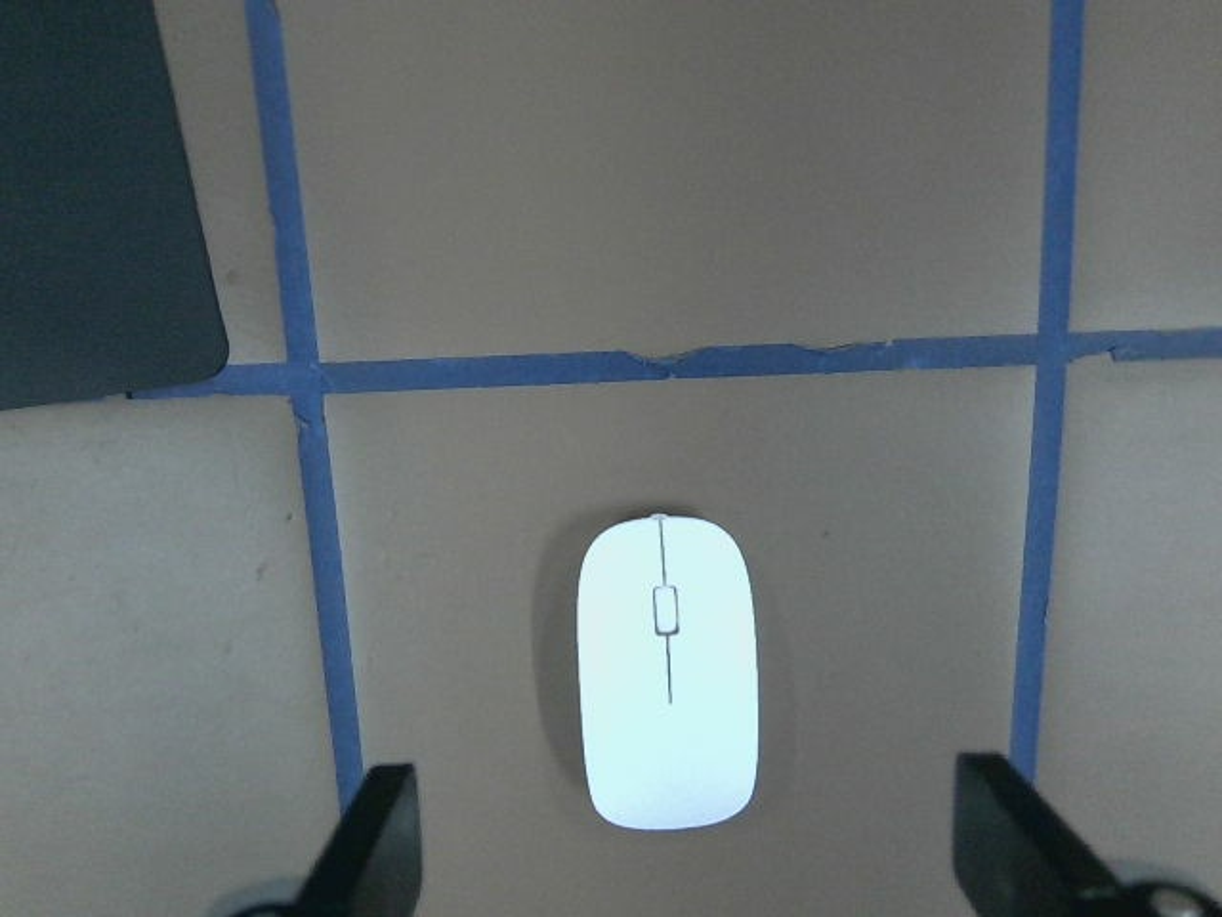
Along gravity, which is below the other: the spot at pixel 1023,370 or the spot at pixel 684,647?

the spot at pixel 1023,370

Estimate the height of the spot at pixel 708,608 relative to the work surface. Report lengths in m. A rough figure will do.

about 0.02 metres

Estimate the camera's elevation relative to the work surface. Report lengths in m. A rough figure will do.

about 0.28 metres

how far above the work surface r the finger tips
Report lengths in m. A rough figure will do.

about 0.14 metres

